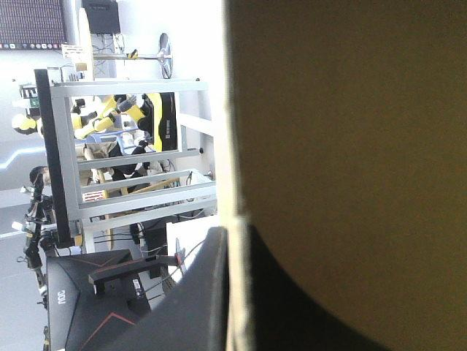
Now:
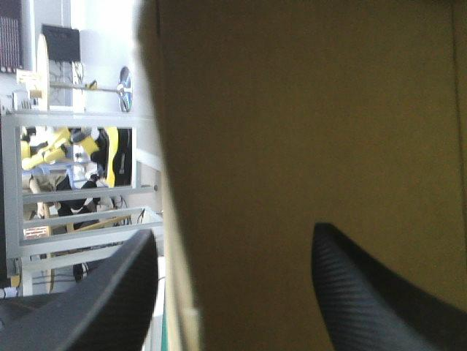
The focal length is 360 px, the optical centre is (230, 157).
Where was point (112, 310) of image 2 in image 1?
on the gripper
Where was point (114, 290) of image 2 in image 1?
on the gripper
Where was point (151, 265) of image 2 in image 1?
on the gripper
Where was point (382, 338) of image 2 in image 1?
on the gripper
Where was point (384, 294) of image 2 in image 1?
on the gripper
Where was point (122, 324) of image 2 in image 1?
on the gripper
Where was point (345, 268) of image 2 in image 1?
on the gripper
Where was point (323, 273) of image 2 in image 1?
on the gripper
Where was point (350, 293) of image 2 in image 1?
on the gripper
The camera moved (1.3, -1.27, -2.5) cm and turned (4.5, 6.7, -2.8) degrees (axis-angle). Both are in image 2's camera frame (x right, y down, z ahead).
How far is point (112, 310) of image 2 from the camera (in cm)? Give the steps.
Match in image 1: it moves with the camera, so can't triangulate
Depth by eye ≈ 8.1 cm
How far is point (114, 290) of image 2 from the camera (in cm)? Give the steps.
Match in image 1: it moves with the camera, so can't triangulate
Depth by eye ≈ 8.2 cm
